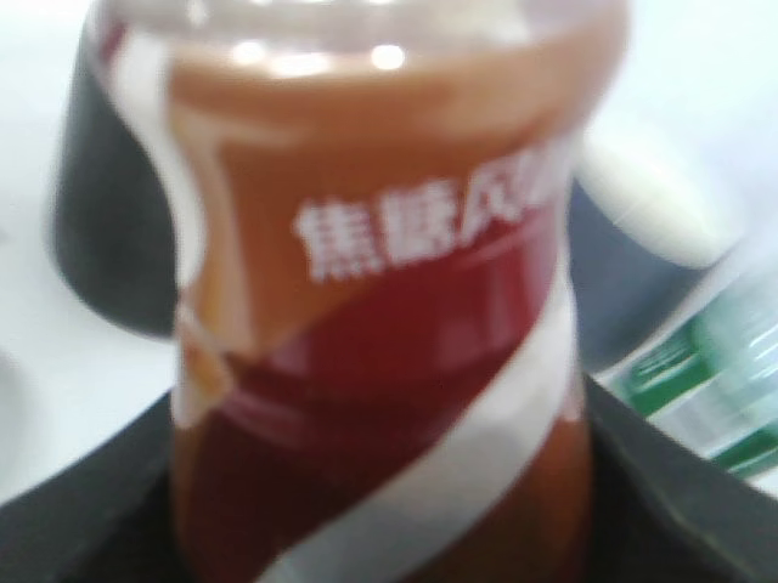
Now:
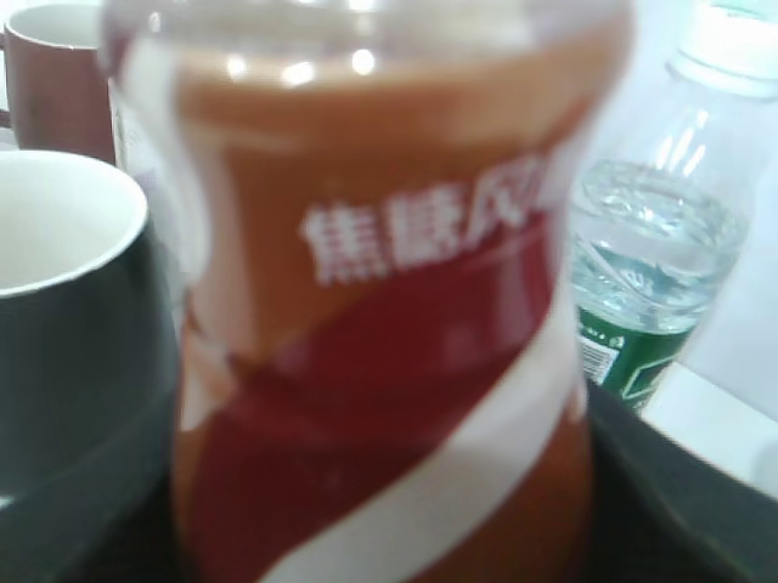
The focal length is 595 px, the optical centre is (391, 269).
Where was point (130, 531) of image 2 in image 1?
on the gripper
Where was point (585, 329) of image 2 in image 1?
out of view
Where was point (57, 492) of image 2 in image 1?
on the gripper
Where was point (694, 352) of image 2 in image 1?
out of view
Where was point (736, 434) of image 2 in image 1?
out of view
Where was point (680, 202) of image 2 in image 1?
out of view
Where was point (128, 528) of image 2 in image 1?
on the gripper
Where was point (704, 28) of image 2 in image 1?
out of view
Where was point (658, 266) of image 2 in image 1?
out of view
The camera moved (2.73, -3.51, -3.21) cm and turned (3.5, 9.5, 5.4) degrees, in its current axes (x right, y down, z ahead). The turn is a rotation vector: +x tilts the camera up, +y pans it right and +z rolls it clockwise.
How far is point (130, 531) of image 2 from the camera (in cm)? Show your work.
In image 1: it moves with the camera, so can't triangulate
Depth ≈ 7.0 cm
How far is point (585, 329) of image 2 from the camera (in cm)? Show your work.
In image 1: out of view, so can't triangulate
Depth ≈ 20.1 cm
